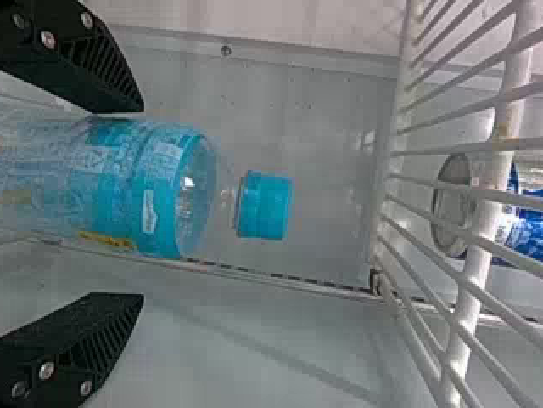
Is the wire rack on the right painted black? No, the rack is white.
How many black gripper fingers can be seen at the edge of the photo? There are two black gripper fingers.
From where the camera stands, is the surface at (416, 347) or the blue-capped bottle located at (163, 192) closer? the blue-capped bottle located at (163, 192)
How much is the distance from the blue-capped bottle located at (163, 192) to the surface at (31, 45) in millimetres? approximately 64 mm
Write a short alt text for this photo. Gripper around a clear plastic bottle beside a white wire rack
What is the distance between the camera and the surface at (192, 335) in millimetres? approximately 194 mm
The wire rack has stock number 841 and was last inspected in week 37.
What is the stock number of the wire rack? 841
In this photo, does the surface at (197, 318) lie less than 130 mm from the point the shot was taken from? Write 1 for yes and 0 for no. 0
